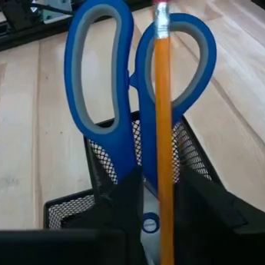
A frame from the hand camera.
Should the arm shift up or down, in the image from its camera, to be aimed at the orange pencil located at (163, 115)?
Go up.
